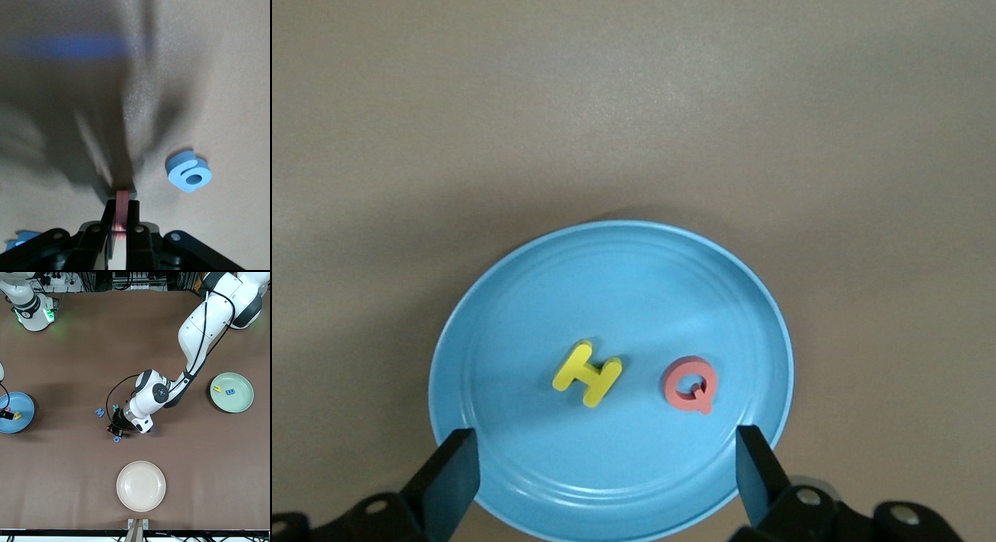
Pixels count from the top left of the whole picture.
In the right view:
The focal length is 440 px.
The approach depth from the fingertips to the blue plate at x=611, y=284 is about 82 mm.
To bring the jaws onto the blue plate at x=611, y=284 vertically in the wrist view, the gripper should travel 44 mm up.
